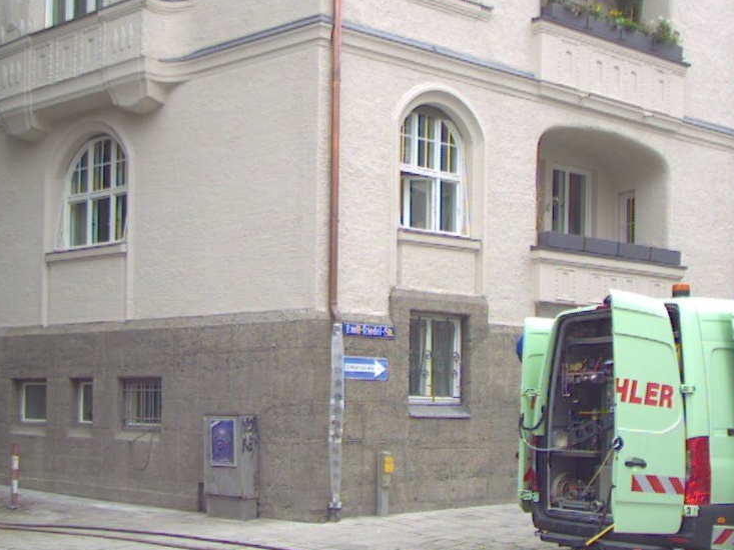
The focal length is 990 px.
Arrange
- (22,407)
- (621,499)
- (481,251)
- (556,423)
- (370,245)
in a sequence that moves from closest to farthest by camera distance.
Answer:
(621,499) → (556,423) → (370,245) → (481,251) → (22,407)

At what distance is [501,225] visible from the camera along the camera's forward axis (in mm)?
16194

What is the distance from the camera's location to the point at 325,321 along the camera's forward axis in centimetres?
1368

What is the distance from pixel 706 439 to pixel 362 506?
5924mm

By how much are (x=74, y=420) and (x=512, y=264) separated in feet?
25.0

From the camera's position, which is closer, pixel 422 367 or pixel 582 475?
pixel 582 475

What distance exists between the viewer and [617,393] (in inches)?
337

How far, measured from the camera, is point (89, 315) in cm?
1599

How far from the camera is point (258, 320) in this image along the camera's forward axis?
1396cm

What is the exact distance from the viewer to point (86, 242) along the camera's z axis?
16.1m

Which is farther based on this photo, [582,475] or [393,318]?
[393,318]

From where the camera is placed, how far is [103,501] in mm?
14369

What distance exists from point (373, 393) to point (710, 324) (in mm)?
5683

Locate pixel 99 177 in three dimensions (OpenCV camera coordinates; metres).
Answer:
(-4.60, -1.63, 16.83)

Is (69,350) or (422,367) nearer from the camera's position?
(422,367)

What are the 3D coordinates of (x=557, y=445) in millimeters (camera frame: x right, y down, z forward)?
(1933, 1698, 10360)

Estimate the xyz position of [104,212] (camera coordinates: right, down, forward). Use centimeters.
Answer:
(-442, -104, 1643)

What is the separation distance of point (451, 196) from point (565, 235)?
7.18 feet

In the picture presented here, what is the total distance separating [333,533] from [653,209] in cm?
998

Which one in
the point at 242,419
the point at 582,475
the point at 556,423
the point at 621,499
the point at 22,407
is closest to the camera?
the point at 621,499

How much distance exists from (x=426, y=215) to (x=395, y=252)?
1204 millimetres

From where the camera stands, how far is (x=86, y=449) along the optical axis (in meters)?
15.7

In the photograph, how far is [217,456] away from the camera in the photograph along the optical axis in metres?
13.6
